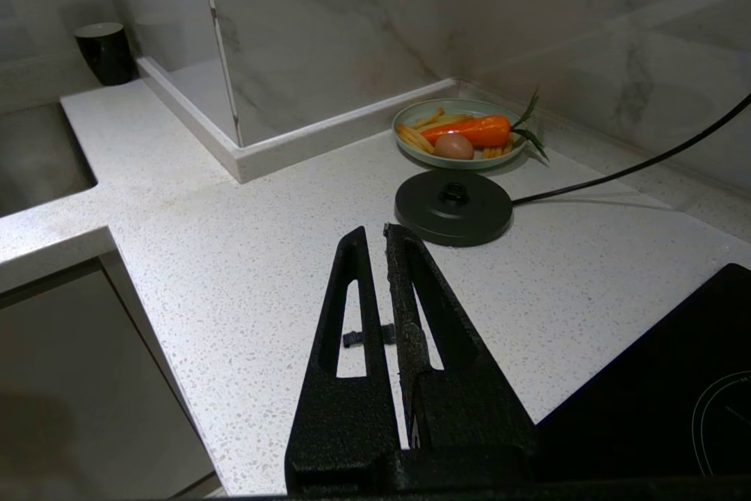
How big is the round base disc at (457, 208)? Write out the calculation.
Real span ≈ 13.9 cm
Opposite edges: (395, 205), (511, 211)
Span in pixels = √((511 - 395)² + (211 - 205)²) = 116 px
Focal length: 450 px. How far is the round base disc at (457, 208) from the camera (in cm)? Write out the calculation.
Distance = focal length · real span / span in pixels = 450 · 13.9 / 116 = 53.9 cm
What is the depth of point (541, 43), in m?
0.628
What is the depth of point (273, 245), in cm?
53.1
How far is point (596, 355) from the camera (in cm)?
39.7
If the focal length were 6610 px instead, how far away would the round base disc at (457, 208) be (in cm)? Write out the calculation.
Distance = focal length · real span / span in pixels = 6610 · 13.9 / 116 = 792.1 cm
